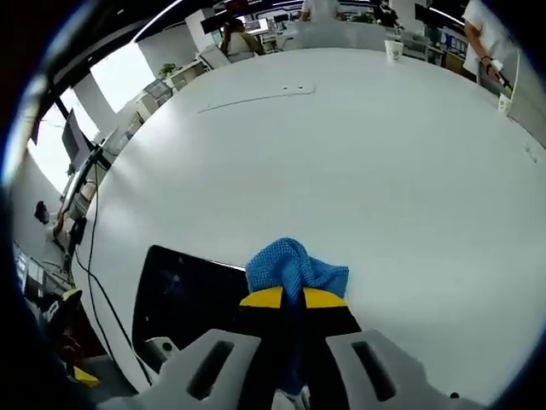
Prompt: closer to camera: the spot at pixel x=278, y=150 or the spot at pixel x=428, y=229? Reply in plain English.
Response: The spot at pixel x=278, y=150 and the spot at pixel x=428, y=229 differ in depth, and the closer of them is the spot at pixel x=428, y=229.

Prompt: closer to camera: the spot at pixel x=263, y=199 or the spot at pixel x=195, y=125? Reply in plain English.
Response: The spot at pixel x=263, y=199 and the spot at pixel x=195, y=125 differ in depth, and the closer of them is the spot at pixel x=263, y=199.

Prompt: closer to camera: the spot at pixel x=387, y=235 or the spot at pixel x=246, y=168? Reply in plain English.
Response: The spot at pixel x=387, y=235 and the spot at pixel x=246, y=168 differ in depth, and the closer of them is the spot at pixel x=387, y=235.

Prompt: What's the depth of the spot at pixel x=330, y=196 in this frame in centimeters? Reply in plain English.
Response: In this image, the depth of the spot at pixel x=330, y=196 is roughly 17.1 cm.

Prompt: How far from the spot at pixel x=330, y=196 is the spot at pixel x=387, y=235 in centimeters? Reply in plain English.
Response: distance from the spot at pixel x=387, y=235 to the spot at pixel x=330, y=196 is roughly 6.7 cm

